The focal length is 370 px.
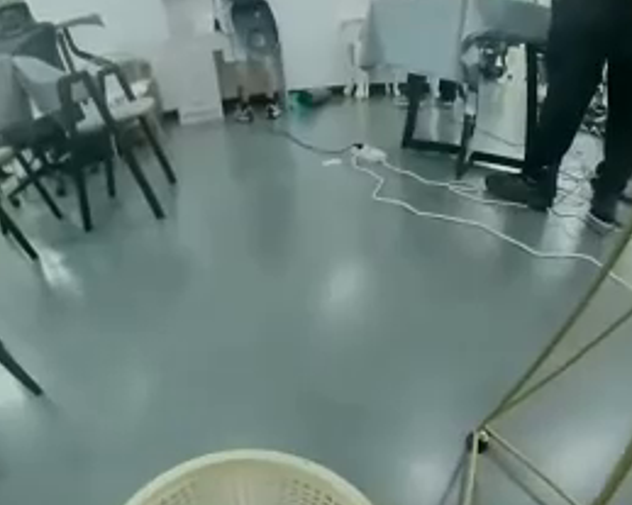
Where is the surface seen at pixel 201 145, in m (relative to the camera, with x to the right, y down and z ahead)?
(-0.784, -0.802, 2.614)

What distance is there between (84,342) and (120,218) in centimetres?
90.0

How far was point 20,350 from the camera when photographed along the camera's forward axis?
80.9cm

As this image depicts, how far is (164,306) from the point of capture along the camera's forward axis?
39.84 inches

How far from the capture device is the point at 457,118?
122.01 inches

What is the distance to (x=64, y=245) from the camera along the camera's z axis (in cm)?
138.8

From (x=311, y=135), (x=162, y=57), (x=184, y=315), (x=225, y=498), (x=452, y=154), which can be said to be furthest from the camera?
(x=162, y=57)

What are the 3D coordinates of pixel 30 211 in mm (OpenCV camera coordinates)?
(-1693, -343, 1836)

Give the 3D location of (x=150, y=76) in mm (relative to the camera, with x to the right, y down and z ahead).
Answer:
(-1593, -1927, 3563)

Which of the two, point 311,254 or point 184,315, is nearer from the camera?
point 184,315

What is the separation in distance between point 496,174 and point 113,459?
189.1 centimetres

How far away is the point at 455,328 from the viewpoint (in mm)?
969

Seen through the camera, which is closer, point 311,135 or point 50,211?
point 50,211

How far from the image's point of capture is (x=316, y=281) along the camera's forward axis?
3.691 ft

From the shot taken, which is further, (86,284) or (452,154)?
(452,154)

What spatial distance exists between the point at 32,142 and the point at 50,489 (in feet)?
7.210

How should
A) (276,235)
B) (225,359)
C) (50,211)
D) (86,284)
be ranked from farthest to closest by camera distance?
(50,211), (276,235), (86,284), (225,359)

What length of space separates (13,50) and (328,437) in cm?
253.0

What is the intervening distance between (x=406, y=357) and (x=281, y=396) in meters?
0.312

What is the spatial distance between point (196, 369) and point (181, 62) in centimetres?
342.0

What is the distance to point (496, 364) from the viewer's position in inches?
34.15

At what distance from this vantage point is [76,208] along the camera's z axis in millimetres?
1765

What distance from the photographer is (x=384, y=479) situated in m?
0.609
